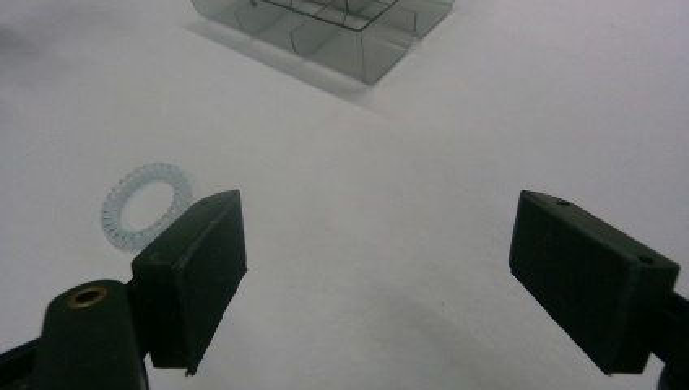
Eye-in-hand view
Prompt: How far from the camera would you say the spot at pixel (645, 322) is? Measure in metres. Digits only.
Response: 0.065

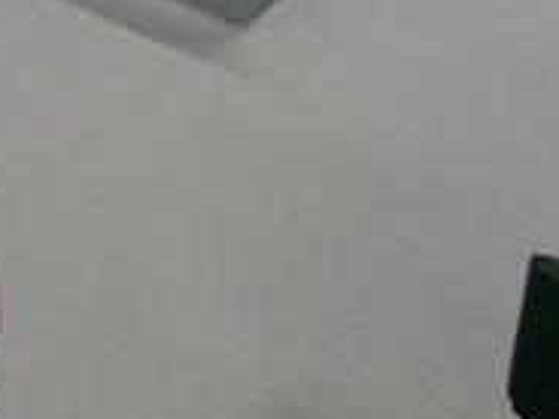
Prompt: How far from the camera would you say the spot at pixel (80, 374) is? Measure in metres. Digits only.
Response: 0.155

